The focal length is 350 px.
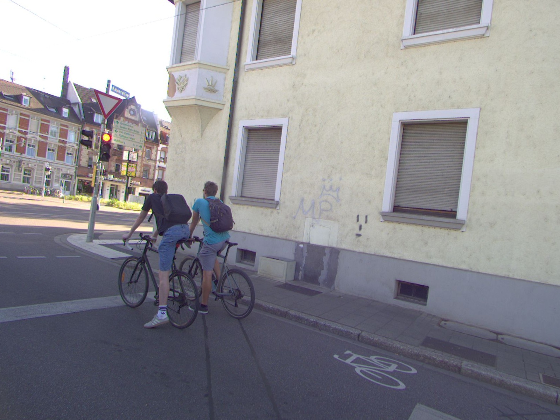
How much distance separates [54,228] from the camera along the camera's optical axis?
13.1m

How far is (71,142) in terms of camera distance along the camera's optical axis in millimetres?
55918

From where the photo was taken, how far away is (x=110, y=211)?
90.8 ft

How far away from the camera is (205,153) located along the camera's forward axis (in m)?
9.68

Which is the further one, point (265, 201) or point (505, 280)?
point (265, 201)

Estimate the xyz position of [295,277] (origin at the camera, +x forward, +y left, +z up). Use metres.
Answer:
(7.63, -0.36, -1.44)

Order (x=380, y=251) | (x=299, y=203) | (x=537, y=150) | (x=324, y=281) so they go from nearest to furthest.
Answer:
(x=537, y=150) < (x=380, y=251) < (x=324, y=281) < (x=299, y=203)

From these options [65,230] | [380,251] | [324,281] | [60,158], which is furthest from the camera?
[60,158]

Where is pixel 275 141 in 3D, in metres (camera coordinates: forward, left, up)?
(8.58, 0.09, 1.62)

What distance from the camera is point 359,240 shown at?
6969mm

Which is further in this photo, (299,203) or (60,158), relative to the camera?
(60,158)

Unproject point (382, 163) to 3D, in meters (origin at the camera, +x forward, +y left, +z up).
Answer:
(6.81, -2.05, 0.89)

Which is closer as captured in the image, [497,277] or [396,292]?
[497,277]

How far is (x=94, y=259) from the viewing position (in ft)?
27.0

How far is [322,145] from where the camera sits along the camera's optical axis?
25.0 ft

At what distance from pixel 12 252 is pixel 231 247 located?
18.6 ft

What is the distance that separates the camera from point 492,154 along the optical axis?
5.76 m

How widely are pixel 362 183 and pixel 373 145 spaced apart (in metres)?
0.77

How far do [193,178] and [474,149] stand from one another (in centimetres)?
707

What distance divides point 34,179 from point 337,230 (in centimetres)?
5799

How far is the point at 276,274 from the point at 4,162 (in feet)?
185

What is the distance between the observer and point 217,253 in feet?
16.9

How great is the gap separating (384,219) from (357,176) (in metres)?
1.07
